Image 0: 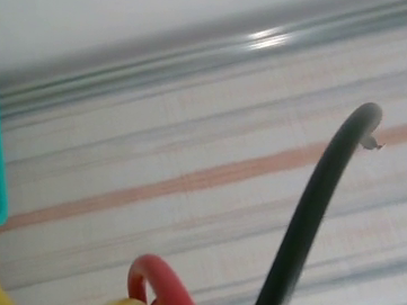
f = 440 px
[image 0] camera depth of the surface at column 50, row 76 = 34.9 inches
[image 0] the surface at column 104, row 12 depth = 31.8 inches
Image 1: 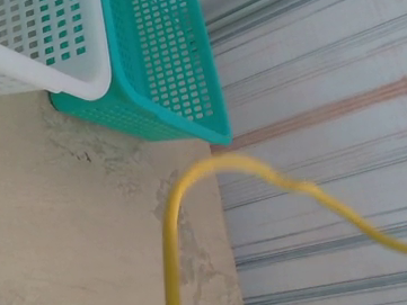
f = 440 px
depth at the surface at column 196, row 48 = 24.4 inches
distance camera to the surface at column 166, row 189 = 23.9 inches
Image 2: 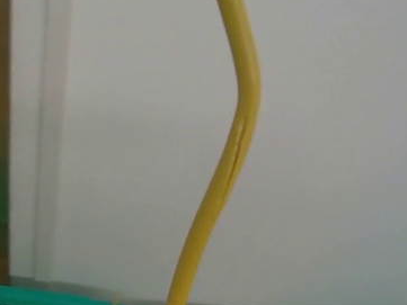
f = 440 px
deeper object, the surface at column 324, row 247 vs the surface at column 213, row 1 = The surface at column 324, row 247
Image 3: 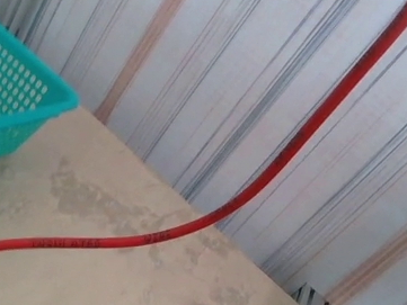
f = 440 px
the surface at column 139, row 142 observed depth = 32.1 inches
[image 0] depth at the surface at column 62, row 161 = 32.5 inches
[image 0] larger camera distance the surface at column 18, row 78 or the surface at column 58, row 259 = The surface at column 18, row 78
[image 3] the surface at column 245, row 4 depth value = 27.9 inches
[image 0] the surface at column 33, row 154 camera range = 32.7 inches
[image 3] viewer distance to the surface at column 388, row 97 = 26.3 inches
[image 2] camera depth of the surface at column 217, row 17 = 18.9 inches
